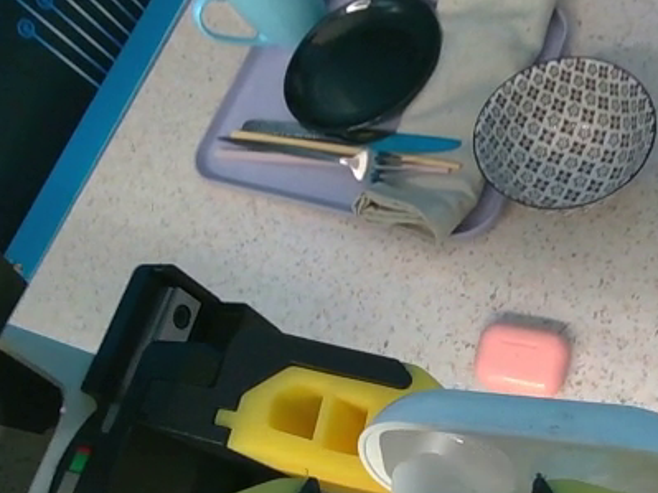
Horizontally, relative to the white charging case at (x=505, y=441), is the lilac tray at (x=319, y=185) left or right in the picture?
left
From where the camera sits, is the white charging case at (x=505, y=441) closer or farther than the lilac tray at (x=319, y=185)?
closer
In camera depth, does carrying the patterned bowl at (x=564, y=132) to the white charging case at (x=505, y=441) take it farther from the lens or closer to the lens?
closer
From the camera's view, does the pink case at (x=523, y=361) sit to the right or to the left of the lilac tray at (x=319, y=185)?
right
